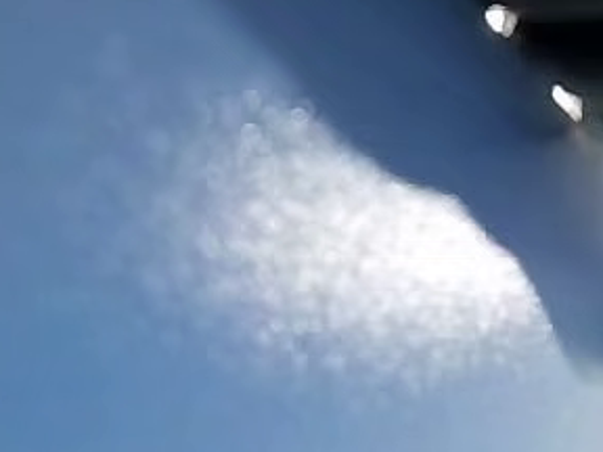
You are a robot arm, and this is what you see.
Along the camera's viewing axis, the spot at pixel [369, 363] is 3.1 in out.
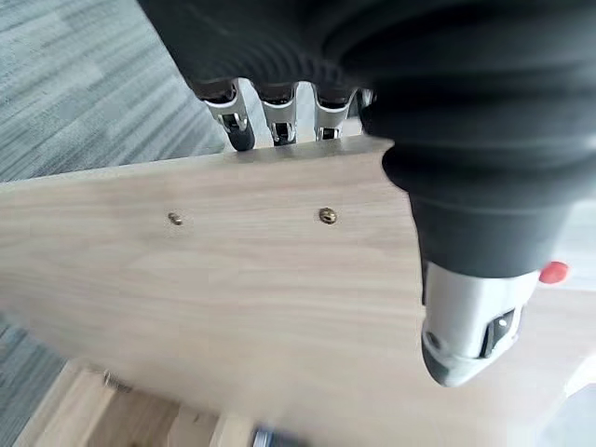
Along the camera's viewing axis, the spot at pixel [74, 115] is 26.7 in out.
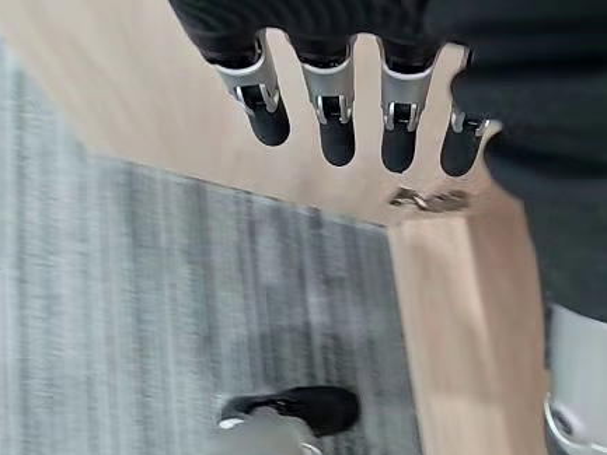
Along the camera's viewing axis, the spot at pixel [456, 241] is 23.6 in out.
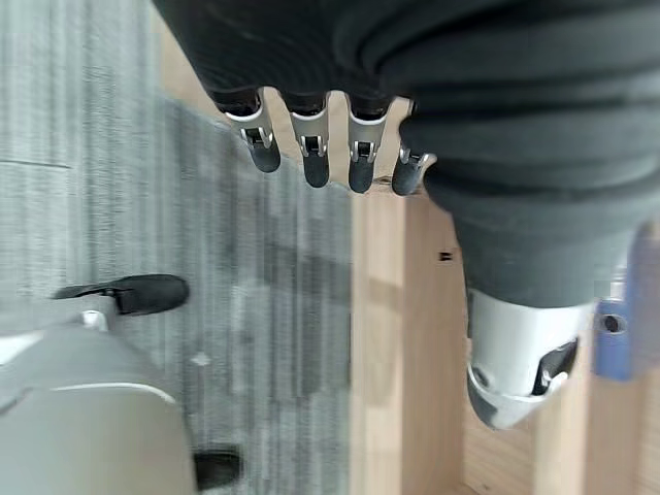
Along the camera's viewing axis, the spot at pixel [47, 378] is 7.0 in out.
